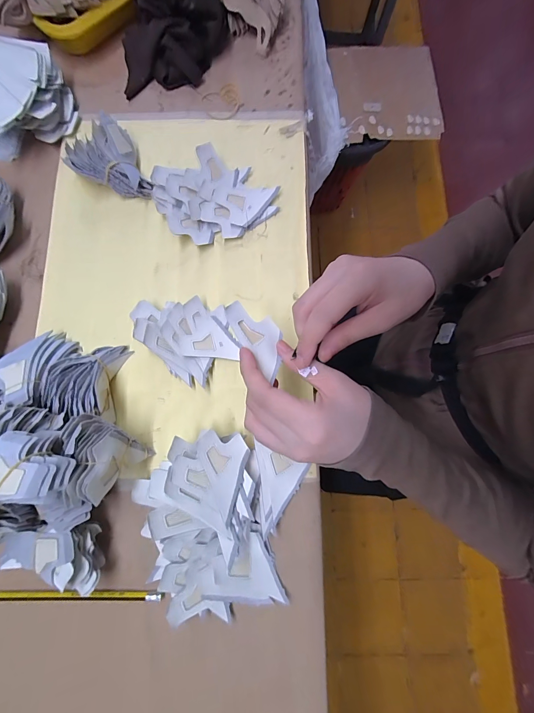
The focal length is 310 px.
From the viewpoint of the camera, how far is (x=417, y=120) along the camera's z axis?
0.846 meters

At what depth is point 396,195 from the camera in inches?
46.30

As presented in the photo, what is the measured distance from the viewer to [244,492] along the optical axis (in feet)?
1.010

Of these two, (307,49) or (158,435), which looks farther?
(307,49)

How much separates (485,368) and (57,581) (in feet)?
1.356

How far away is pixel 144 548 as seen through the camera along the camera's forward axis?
319 millimetres

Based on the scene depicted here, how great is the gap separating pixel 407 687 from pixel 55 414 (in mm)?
1241

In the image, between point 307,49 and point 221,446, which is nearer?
point 221,446

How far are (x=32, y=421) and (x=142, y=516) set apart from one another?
140mm

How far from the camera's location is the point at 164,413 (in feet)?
1.134

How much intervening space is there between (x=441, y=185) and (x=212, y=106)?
3.616 ft

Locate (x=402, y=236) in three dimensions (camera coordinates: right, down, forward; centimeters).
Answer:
(52.7, -47.3, 122.4)

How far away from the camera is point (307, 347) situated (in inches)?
9.26

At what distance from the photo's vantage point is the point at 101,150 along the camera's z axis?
0.330m

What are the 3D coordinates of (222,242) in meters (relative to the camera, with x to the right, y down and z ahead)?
(-0.056, -0.139, 0.373)

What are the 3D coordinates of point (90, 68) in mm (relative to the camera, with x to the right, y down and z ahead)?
(-244, -396, 401)

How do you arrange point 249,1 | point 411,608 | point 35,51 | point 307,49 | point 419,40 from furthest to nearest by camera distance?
point 419,40
point 411,608
point 307,49
point 249,1
point 35,51

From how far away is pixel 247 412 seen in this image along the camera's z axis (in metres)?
0.240

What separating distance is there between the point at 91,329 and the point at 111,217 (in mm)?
143

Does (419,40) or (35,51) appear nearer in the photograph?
(35,51)

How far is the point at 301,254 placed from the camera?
378 millimetres

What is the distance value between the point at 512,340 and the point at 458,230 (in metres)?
0.159

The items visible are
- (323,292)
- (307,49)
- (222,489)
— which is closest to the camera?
(323,292)
